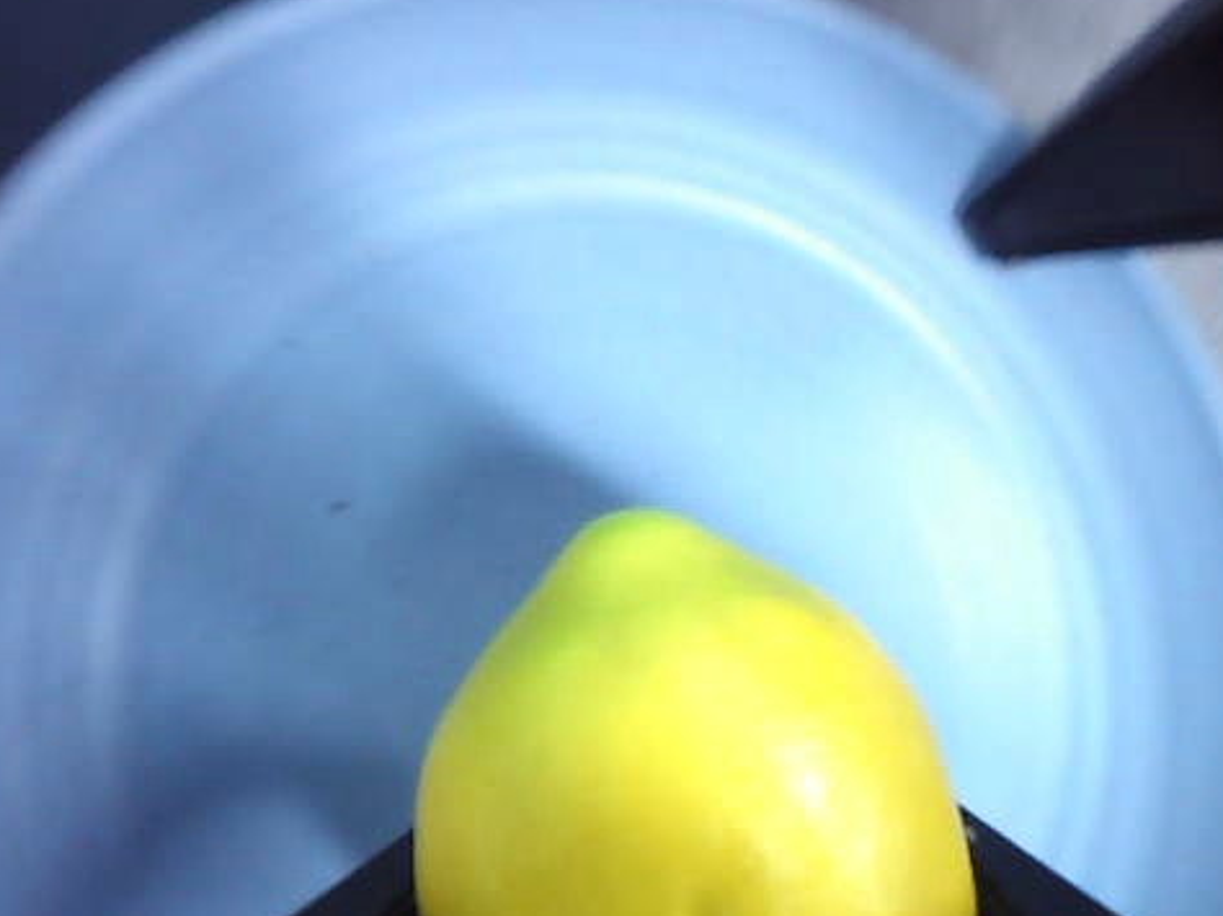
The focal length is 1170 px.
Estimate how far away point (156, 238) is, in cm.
17.1
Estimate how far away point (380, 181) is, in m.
0.181
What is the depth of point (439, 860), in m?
0.105
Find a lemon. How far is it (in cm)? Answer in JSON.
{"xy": [695, 886], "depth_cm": 9.5}
